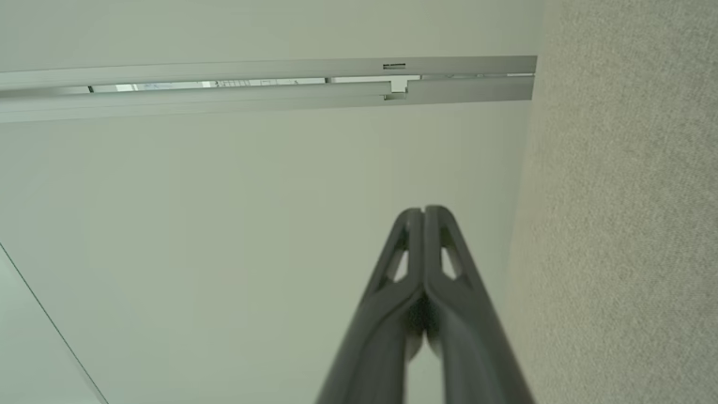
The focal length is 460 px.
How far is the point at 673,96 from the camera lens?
0.19 meters

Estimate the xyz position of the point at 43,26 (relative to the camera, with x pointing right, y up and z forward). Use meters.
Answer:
(-0.444, 0.248, 0.684)

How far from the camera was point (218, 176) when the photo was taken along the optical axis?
80.3cm

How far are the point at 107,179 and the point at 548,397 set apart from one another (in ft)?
2.42

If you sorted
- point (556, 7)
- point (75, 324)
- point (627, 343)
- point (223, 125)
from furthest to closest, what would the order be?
point (75, 324) > point (223, 125) > point (556, 7) > point (627, 343)

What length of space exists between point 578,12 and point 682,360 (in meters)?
0.21

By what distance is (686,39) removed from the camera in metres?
0.18

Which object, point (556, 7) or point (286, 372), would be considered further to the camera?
point (286, 372)

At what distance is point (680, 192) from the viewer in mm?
186

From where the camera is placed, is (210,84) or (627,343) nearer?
(627,343)

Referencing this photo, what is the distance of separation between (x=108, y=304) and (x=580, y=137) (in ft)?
3.12

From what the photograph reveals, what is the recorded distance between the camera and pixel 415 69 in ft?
2.35

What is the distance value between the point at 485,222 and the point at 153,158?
58.8 centimetres

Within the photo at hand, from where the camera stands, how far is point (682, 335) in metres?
0.19

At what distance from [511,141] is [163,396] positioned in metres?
0.97

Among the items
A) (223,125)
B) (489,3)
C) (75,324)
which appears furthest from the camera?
(75,324)

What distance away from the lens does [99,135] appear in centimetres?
75.9

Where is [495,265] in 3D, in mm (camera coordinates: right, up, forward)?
(280, -130, 931)

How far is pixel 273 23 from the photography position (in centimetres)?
68.5

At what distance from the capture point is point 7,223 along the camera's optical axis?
0.85 meters

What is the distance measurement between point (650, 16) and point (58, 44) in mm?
769

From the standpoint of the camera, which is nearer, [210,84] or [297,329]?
[210,84]

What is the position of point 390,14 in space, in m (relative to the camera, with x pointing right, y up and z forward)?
(0.048, 0.276, 0.673)
